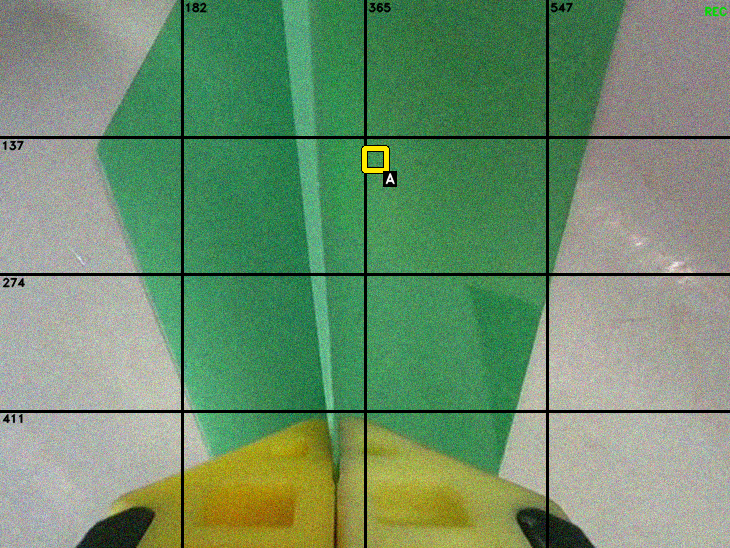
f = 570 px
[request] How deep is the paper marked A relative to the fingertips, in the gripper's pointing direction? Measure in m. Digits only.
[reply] 0.04
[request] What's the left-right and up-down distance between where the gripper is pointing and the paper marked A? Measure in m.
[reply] right by 0.01, up by 0.04
